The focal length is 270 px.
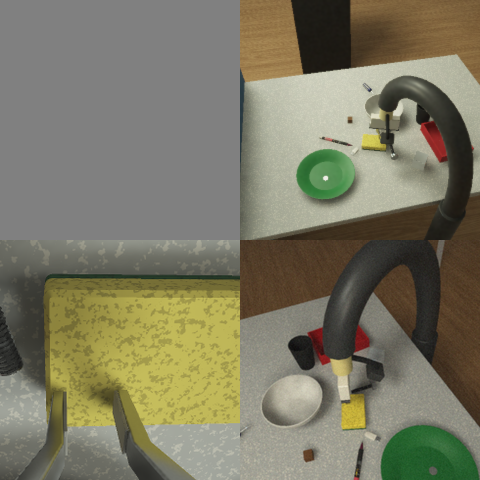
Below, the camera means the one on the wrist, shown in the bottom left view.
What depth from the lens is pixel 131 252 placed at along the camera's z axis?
0.112 m

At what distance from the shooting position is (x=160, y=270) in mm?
119

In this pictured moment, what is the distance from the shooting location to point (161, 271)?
0.119 m

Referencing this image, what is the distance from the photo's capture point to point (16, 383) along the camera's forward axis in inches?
5.17

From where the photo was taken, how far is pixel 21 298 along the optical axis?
11.0 centimetres

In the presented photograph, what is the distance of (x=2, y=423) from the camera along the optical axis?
0.143m
